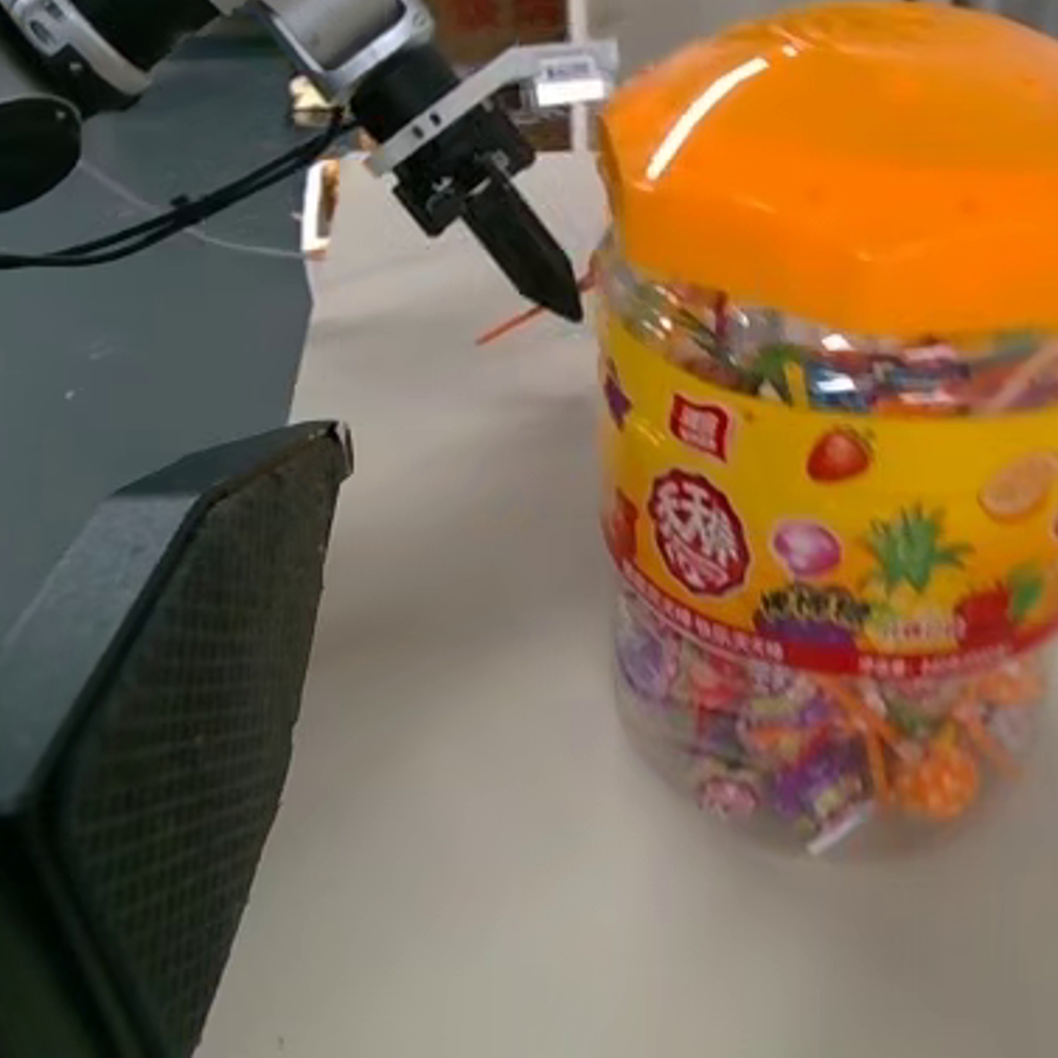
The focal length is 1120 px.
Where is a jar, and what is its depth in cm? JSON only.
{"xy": [882, 321], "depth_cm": 22.1}
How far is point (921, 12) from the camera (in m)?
0.275
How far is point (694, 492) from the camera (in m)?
0.260
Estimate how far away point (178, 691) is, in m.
0.066
